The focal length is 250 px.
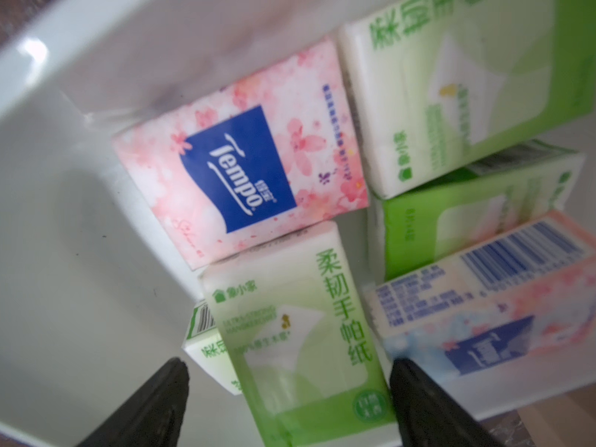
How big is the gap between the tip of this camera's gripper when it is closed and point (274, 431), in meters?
0.024

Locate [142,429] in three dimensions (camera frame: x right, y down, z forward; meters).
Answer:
(-0.042, 0.053, 0.067)

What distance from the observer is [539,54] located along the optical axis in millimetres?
75

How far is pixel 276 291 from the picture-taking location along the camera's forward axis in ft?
0.287

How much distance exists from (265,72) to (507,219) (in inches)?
4.06

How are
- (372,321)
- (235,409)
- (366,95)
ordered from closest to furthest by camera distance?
(366,95) < (372,321) < (235,409)

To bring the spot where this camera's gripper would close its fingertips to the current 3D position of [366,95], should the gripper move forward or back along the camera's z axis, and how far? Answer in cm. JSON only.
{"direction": "back", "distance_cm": 2.0}

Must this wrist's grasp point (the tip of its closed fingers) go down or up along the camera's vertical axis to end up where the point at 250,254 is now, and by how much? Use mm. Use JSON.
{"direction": "up", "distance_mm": 40}

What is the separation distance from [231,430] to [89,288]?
100mm

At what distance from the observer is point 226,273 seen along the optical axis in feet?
0.289

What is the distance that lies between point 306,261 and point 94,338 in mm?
107

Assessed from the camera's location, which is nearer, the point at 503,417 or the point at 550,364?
the point at 550,364

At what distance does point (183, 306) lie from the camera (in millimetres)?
144

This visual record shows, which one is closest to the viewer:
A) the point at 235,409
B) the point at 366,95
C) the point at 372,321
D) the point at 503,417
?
the point at 366,95

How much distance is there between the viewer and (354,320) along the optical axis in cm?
8.9

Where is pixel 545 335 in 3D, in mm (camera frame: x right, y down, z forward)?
(89, 37, 94)

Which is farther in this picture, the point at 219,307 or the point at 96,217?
the point at 96,217

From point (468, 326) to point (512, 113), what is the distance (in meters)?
0.065

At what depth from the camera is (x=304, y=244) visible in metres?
0.086

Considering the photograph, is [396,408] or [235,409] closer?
[396,408]

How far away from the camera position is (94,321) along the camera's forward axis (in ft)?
0.373

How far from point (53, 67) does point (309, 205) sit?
0.227 ft

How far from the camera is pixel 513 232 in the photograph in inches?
3.66

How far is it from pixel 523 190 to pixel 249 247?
104 mm

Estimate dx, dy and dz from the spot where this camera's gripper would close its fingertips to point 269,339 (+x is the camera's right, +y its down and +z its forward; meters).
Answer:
(-0.007, -0.012, -0.005)

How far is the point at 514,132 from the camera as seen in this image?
0.085 metres

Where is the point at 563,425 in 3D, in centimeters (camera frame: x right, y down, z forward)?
(16.3, 11.5, 16.0)
